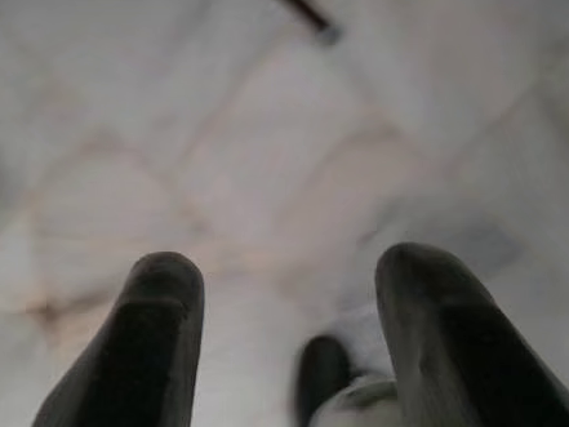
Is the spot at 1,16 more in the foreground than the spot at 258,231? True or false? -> false
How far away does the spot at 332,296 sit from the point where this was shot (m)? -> 0.637 meters
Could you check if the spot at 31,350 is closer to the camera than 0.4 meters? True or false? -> false
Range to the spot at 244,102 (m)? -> 0.675 meters
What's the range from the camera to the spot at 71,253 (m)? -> 0.643 meters
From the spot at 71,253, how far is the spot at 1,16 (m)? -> 0.429 meters
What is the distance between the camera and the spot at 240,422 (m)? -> 0.614 meters
